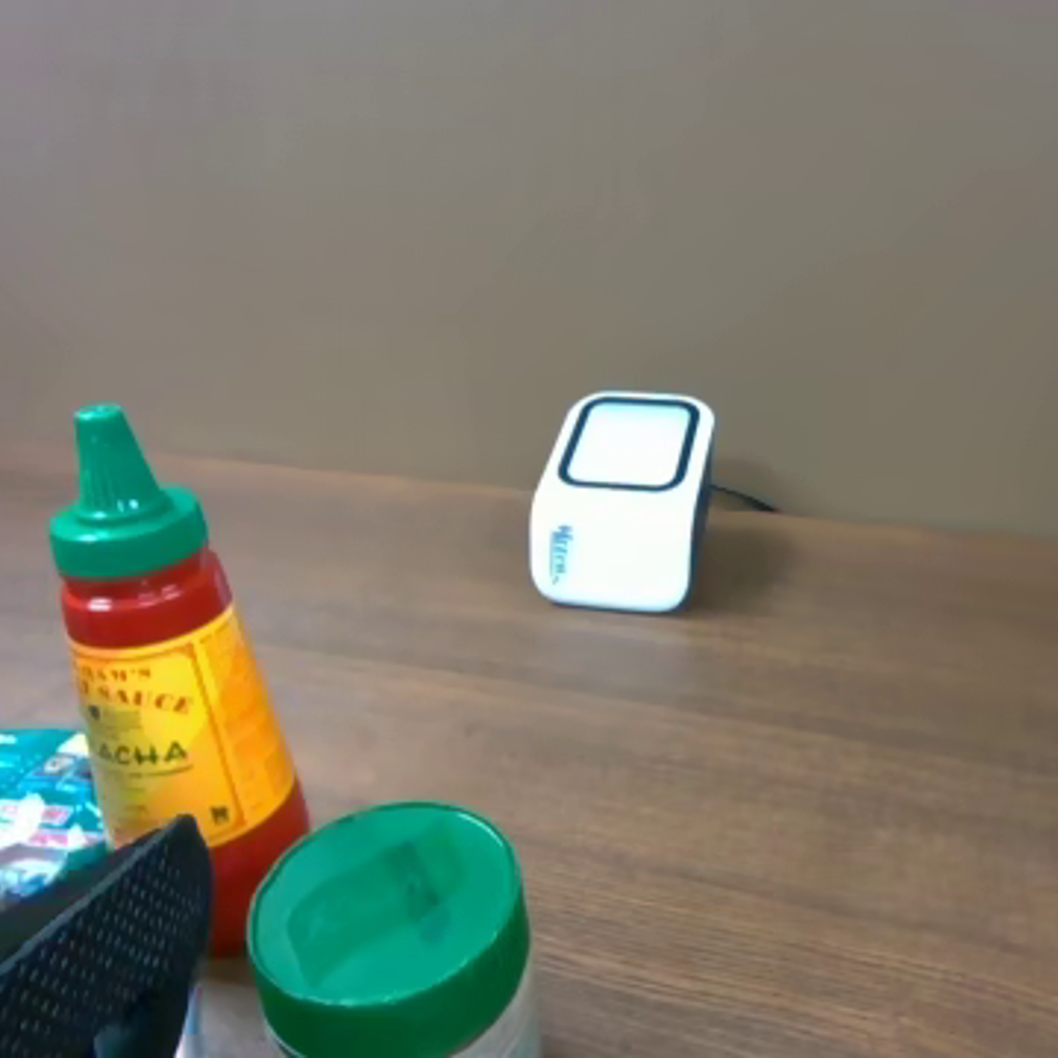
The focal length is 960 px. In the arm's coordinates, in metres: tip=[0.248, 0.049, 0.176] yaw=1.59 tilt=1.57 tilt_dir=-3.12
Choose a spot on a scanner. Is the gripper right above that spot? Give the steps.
Scanner: pixel (624, 504)
Where the gripper would land: below the image
Gap right in the image ≈ -0.027 m
Gap up in the image ≈ 0.399 m
Image right, in the arm's axes = (cos(yaw), sin(yaw)) = (cos(1.59), sin(1.59)) = (-0.019, 1.000)
Image up, in the arm's axes = (-sin(yaw), cos(yaw)) = (-1.000, -0.019)
Move = gap right × image right + gap up × image up = -0.027 × (-0.019, 1.000) + 0.399 × (-1.000, -0.019) = (-0.398, -0.035) m
Target = tip + move = (0.248, 0.049) + (-0.398, -0.035) = (-0.150, 0.014) m
Length of the move = √((-0.398)² + (-0.035)²) = 0.400 m
Lined up (within 0.02 m)? 0.400 ≥ 0.02, so no
